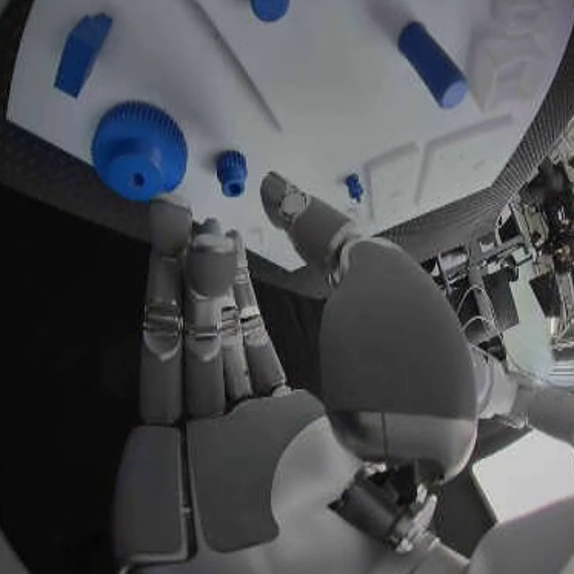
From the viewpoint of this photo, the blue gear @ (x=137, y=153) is 8 centimeters away.
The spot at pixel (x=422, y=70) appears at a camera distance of 6 centimeters.
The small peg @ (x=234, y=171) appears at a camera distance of 12 centimeters.
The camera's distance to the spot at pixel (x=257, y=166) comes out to 15 centimeters.
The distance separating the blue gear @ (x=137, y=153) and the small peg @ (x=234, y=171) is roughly 6 centimeters.
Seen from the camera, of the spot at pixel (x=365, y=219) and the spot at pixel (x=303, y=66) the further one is the spot at pixel (x=365, y=219).
